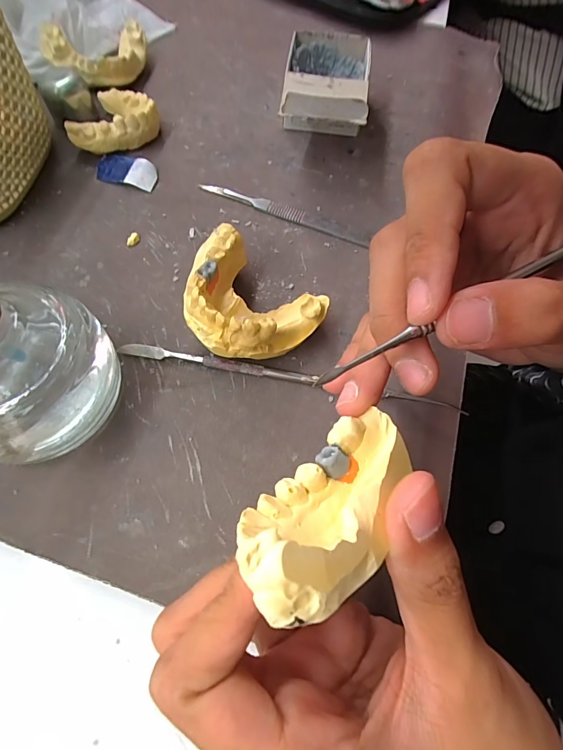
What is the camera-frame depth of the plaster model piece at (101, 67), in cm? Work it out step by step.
Edges: (40, 51), (147, 50)
Real size parallel to the image plane: about 7.9 cm
Size in the image = sqrt((147 - 40)^2 + (51 - 50)^2) = 107 px
Focal length: about 380 px
Depth = focal length * real size / size in the image = 380 * 7.9 / 107 = 28.1 cm
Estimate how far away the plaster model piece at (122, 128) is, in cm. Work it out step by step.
Edges: (64, 123), (160, 122)
Real size parallel to the image plane: about 6.4 cm
Size in the image = sqrt((160 - 64)^2 + (123 - 122)^2) = 96 px
Depth = focal length * real size / size in the image = 380 * 6.4 / 96 = 25.3 cm
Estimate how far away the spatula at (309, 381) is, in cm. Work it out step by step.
Edges: (120, 346), (452, 404)
Real size parallel to the image plane: about 17.0 cm
Size in the image = sqrt((452 - 120)^2 + (404 - 346)^2) = 337 px
Depth = focal length * real size / size in the image = 380 * 17.0 / 337 = 19.2 cm
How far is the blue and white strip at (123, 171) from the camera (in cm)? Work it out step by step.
Edges: (97, 164), (158, 179)
Real size parallel to the image plane: about 4.1 cm
Size in the image = sqrt((158 - 97)^2 + (179 - 164)^2) = 63 px
Depth = focal length * real size / size in the image = 380 * 4.1 / 63 = 24.7 cm
